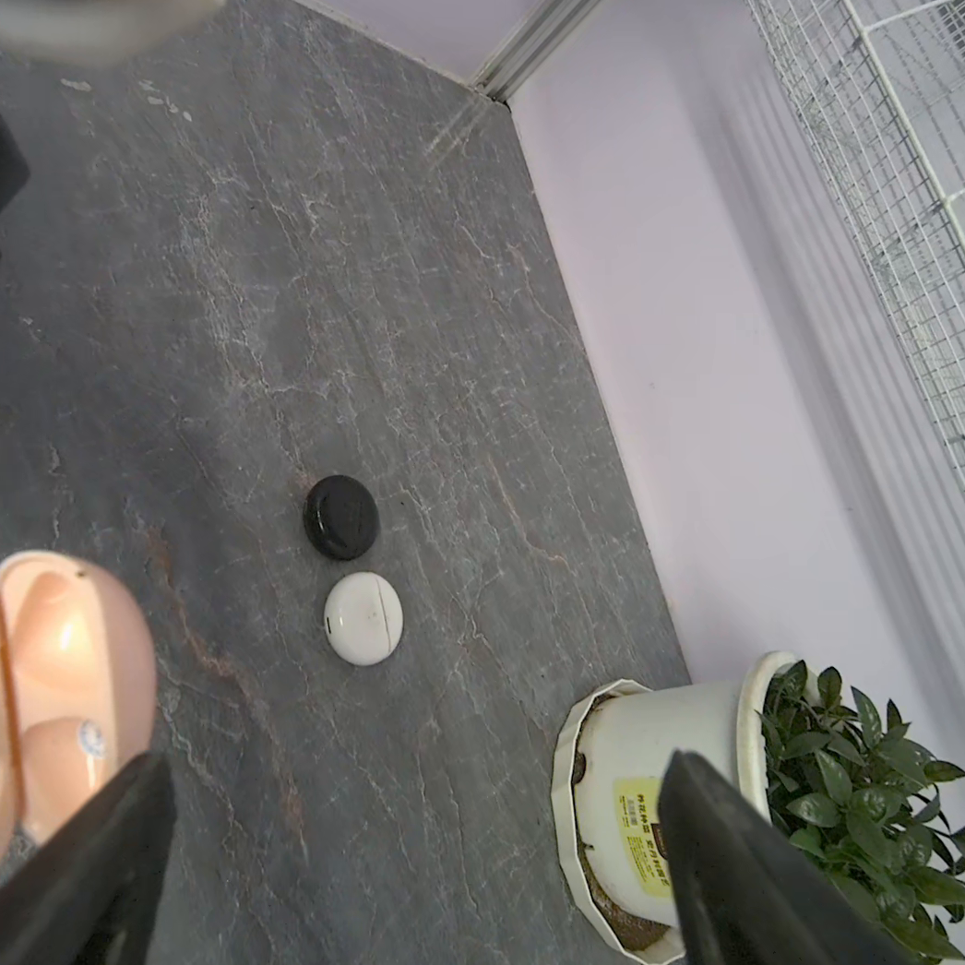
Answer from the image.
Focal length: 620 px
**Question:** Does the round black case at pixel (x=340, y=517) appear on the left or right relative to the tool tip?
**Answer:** left

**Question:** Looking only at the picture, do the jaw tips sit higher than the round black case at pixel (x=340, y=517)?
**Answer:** no

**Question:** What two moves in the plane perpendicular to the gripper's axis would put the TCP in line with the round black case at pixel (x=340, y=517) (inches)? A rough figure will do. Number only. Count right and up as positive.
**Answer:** -2, -5

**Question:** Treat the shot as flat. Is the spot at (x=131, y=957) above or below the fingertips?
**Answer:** below

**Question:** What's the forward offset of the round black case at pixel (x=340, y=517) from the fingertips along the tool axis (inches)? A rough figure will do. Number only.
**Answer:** 10

